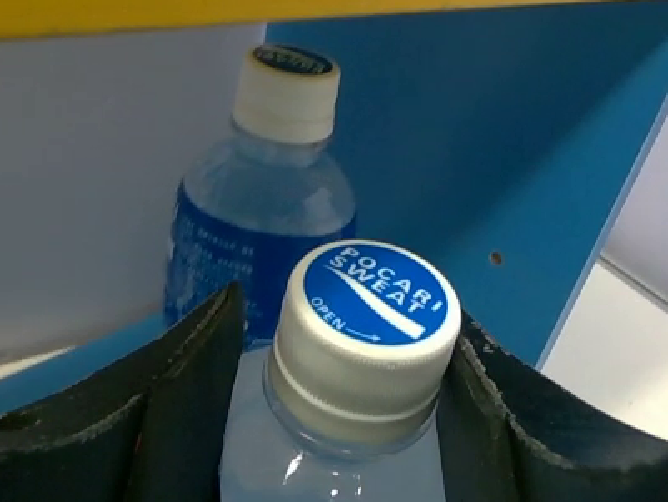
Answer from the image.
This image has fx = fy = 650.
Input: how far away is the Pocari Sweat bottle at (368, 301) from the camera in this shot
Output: Looking through the camera, the Pocari Sweat bottle at (368, 301) is about 4.3 in away.
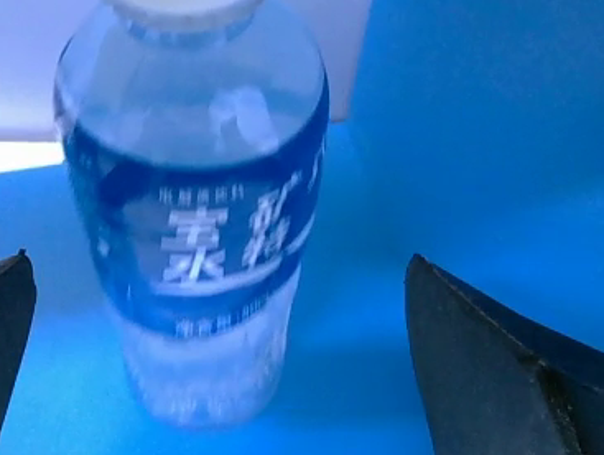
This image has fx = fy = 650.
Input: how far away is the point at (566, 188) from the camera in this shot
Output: Looking through the camera, the point at (566, 188) is about 7.2 in away.
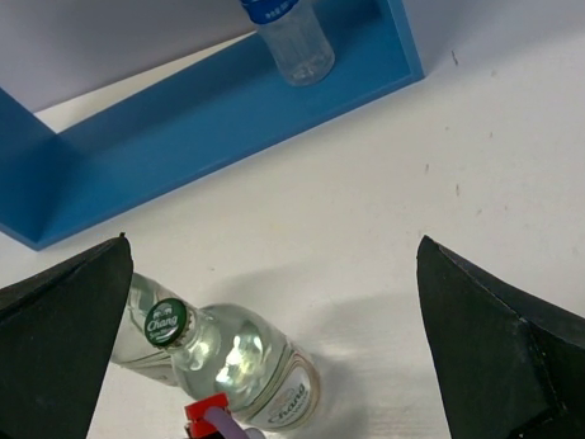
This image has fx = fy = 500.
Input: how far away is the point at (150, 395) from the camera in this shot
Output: Looking through the camera, the point at (150, 395) is about 17.9 in away.
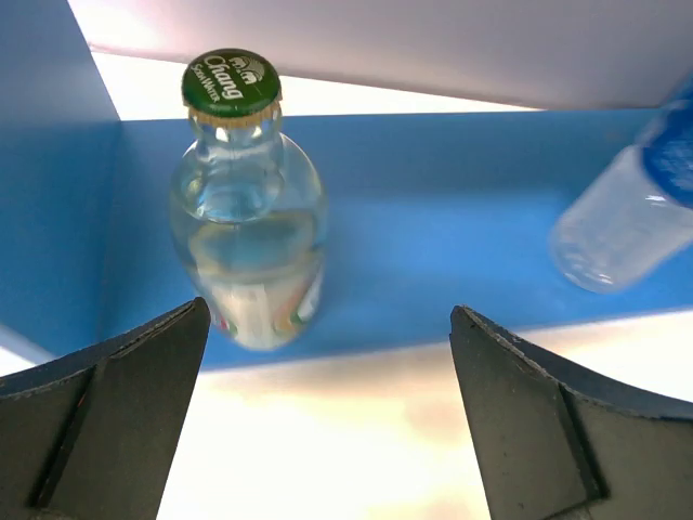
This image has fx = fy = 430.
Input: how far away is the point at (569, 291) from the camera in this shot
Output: Looking through the camera, the point at (569, 291) is about 11.8 in away.
